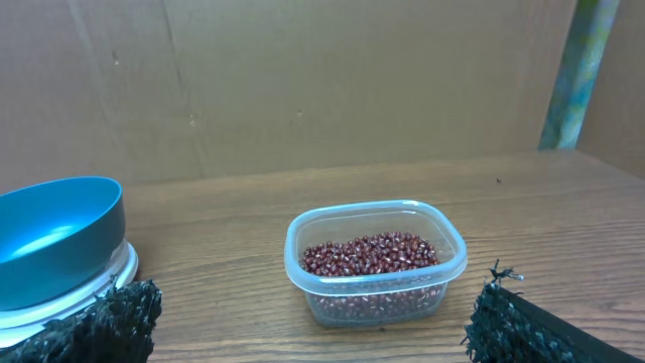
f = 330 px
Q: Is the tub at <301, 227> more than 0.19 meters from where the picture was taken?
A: Yes.
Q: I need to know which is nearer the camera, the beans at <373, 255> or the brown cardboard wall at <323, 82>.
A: The beans.
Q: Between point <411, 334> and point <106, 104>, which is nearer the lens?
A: Point <411, 334>.
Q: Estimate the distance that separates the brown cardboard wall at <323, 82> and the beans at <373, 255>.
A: 0.342 meters.
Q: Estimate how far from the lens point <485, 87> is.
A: 0.582 meters.
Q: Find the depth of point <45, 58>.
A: 0.521 meters.
